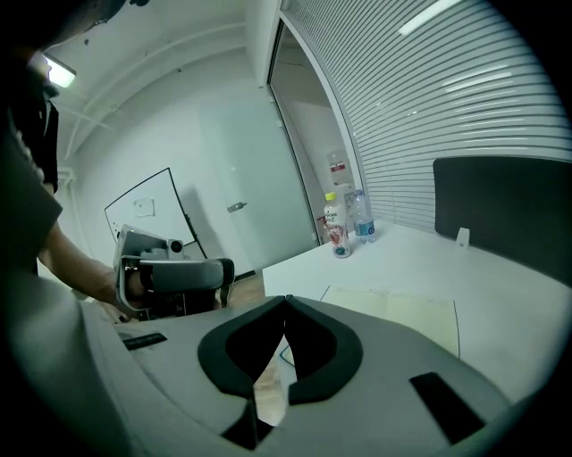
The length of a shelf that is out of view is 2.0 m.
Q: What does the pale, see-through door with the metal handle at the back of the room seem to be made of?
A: Frosted glass
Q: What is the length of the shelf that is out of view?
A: The shelf is 2.0 m long.
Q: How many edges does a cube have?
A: Twelve edges
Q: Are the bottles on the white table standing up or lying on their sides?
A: The bottles are standing upright.
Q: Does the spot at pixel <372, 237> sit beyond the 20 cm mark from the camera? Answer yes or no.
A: Yes.
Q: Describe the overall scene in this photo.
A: This is a wide-angle view of a bright office-like room, seen from just above a gripper with dark jaws. A white table with bottles on it stands to the right in front of a slatted blind, and a person's arm holding a handheld device is visible on the left. A whiteboard and a door are in the background.
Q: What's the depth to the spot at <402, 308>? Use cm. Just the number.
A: 19
